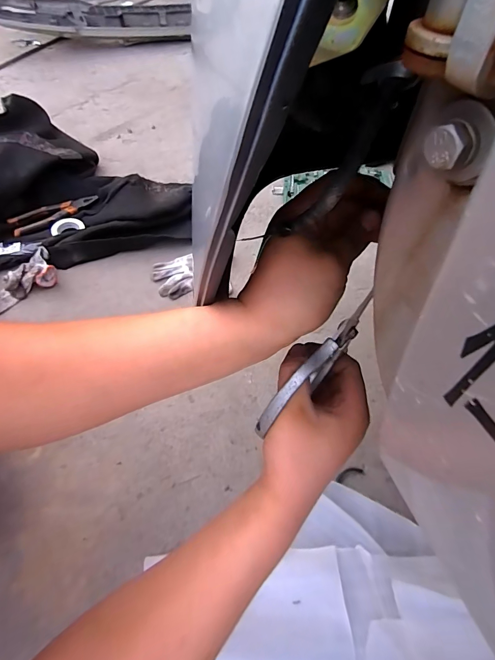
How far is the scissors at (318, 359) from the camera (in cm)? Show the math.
Edge pixels: (371, 299), (256, 424)
Physical size across the view: about 15.3 cm
Size in the image = sqrt((371 - 256)^2 + (424 - 299)^2) = 170 px
Focal length: about 360 px
Distance = focal length * physical size / size in the image = 360 * 15.3 / 170 = 32.4 cm
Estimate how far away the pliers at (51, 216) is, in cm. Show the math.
Edge pixels: (9, 227), (98, 197)
Physical size across the view: about 22.4 cm
Size in the image = sqrt((98 - 9)^2 + (227 - 197)^2) = 94 px
Distance = focal length * physical size / size in the image = 360 * 22.4 / 94 = 85.8 cm
